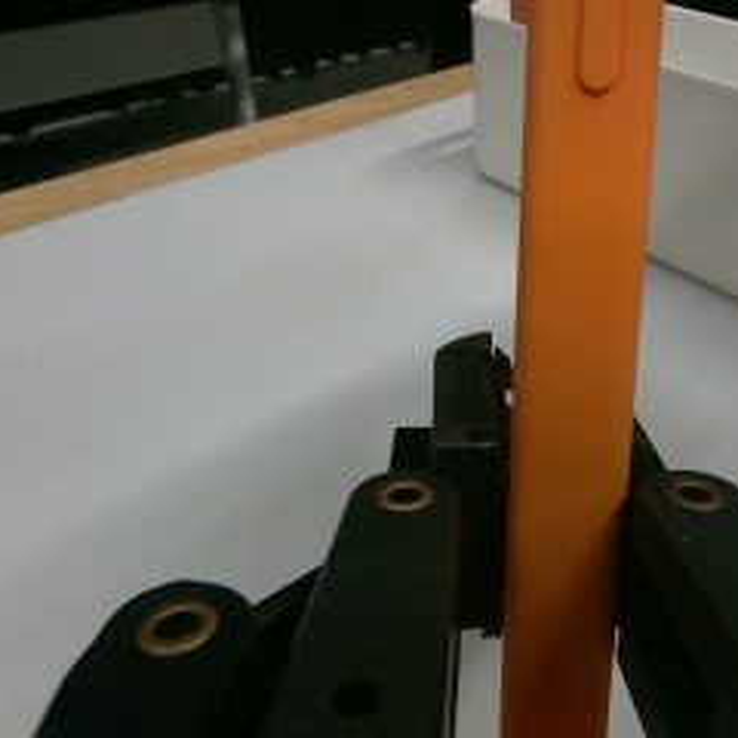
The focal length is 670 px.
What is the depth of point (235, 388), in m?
0.27
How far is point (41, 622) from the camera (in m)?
0.19
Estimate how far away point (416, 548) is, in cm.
6.6
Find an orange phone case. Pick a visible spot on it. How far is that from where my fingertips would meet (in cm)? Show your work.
Where the fingertips would meet: at (506, 414), depth ≈ 11.4 cm
Orange phone case: at (595, 38), depth ≈ 6.6 cm
Ahead = object depth − fingertip depth = 6.6 − 11.4 = -4.8 cm
Right of the fingertips ≈ 0.5 cm
Down from the fingertips ≈ -4.1 cm
Total distance = √(ahead² + right² + down²) = √((-4.8)² + 0.5² + (-4.1)²) = 6.3 cm
